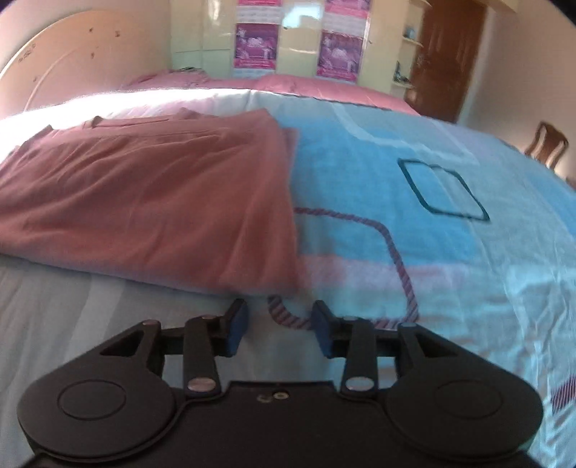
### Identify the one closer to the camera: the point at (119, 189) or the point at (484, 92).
point at (119, 189)

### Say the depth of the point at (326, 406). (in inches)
2.0

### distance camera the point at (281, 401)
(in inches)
2.1

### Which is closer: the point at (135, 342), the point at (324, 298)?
point at (135, 342)

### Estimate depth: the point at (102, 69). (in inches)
41.1

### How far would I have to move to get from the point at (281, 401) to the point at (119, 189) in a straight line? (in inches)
8.8

